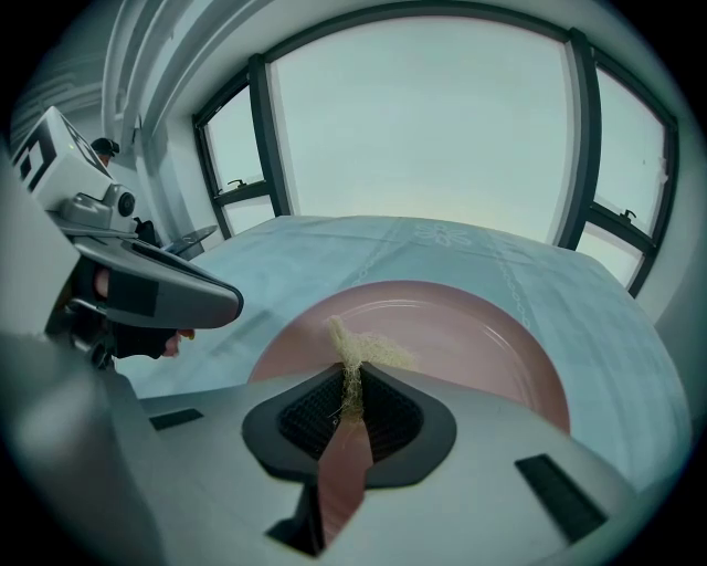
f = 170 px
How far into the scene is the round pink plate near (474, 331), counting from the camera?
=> Around 14.9 cm.
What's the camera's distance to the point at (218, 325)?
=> Around 8.9 cm.
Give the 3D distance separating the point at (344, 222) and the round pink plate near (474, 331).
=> Around 47.5 cm.
